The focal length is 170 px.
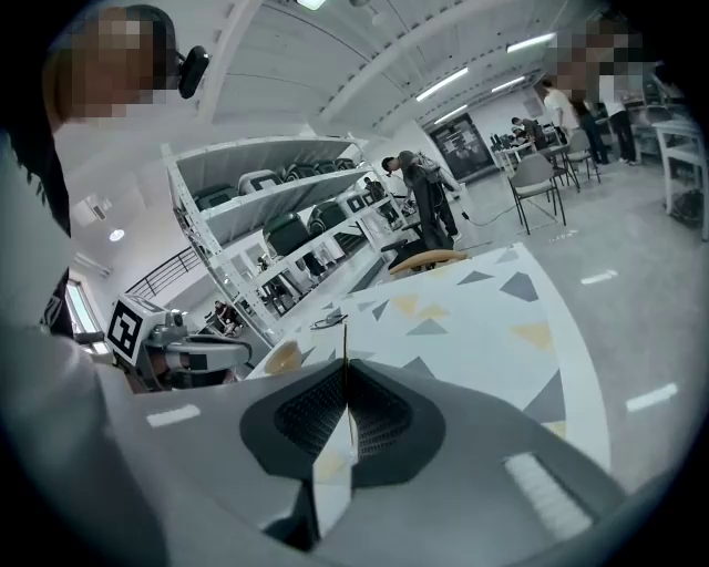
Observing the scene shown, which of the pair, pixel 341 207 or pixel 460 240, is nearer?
pixel 341 207

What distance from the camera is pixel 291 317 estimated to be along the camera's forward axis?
1.20 metres

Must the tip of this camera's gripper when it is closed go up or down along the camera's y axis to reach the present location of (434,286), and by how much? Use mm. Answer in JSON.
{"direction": "up", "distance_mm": 38}

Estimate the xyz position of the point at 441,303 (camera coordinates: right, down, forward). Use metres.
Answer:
(0.169, 0.047, 0.298)

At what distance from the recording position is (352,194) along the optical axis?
5.076ft

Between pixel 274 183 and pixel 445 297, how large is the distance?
125.8cm

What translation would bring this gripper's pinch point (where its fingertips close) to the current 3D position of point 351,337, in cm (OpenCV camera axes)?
(0.4, 8.2, 27.4)

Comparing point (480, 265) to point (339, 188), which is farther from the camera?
point (339, 188)

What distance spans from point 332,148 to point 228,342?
6.918ft

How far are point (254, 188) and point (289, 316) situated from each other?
3.106 ft

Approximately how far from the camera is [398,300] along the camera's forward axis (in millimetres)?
400

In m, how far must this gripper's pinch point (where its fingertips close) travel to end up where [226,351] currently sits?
0.15

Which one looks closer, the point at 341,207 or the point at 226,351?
the point at 226,351

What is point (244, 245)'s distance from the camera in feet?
20.01

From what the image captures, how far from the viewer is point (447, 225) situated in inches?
78.45

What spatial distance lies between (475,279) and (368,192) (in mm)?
1880

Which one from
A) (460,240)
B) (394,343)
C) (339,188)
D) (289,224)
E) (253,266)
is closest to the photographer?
(394,343)

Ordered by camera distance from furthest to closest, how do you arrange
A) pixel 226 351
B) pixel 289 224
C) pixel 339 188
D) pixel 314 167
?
pixel 339 188, pixel 314 167, pixel 289 224, pixel 226 351

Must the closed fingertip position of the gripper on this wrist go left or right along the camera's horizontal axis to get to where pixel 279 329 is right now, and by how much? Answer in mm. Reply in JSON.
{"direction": "left", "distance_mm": 352}

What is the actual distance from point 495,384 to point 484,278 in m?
0.21

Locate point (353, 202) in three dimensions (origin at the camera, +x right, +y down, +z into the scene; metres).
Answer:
(0.008, -0.751, 1.536)

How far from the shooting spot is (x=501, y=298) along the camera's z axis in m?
0.22

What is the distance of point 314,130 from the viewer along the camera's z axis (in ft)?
6.38

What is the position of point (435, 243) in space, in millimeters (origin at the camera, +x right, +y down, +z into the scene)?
(633, -279, 1190)

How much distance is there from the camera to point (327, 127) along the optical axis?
7.484ft

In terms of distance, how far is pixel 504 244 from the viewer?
1393 millimetres

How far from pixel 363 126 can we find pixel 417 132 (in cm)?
169.4
